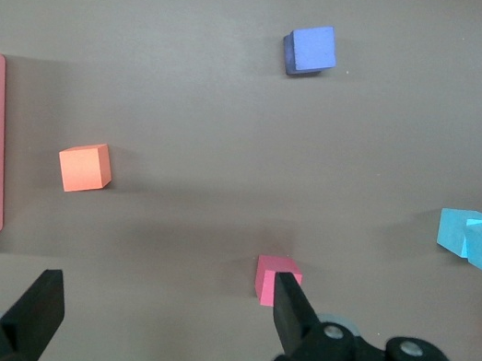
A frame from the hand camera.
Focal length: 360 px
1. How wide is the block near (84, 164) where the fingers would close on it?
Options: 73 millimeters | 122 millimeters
73 millimeters
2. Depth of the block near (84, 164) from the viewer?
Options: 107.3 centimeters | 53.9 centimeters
53.9 centimeters
